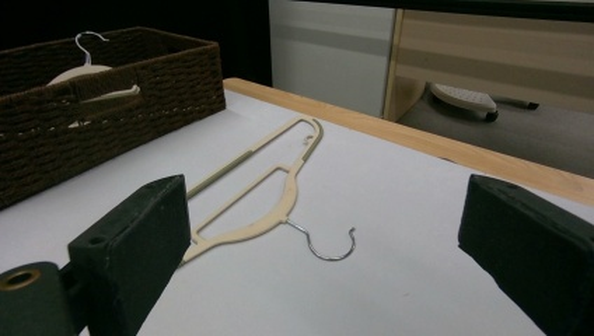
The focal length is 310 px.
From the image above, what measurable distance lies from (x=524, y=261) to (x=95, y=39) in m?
0.730

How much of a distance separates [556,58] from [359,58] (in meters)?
0.770

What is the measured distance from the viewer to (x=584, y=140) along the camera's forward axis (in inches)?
59.24

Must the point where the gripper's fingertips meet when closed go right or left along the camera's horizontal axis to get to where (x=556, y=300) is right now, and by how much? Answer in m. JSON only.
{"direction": "right", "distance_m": 0.048}

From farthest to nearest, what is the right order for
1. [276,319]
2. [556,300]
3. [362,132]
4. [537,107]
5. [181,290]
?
[537,107] > [362,132] > [181,290] > [276,319] > [556,300]

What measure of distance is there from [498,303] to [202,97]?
48.6cm

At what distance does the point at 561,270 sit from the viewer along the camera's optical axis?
0.065 metres

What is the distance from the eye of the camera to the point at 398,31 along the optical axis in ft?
4.483

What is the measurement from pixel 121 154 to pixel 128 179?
0.070 meters

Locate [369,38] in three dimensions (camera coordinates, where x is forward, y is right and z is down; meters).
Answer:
(1.436, 0.344, -0.611)

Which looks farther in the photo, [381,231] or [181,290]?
[381,231]

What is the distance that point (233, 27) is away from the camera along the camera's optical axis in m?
1.580

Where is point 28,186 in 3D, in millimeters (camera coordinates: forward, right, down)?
(375, -332, 24)

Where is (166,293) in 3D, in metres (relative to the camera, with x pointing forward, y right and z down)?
(0.269, -0.116, 0.112)

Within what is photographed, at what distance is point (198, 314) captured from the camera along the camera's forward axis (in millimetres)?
252

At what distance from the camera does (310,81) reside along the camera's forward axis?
5.849 feet

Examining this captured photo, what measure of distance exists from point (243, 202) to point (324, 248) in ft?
0.379

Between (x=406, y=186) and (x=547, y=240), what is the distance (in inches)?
12.37

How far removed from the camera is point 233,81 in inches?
28.76

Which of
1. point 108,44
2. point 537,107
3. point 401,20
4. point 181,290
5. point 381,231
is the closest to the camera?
point 181,290

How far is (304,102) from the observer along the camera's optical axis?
2.043 feet

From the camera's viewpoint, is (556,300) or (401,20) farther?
(401,20)

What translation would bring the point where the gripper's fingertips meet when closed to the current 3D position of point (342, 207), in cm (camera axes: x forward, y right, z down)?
(23.5, 4.4, 3.9)

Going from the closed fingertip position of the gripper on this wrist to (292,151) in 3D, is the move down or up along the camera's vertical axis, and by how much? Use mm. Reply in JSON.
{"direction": "up", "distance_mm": 29}

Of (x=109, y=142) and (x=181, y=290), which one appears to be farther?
(x=109, y=142)

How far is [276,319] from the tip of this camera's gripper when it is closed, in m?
0.180

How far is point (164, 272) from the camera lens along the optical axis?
0.079 m
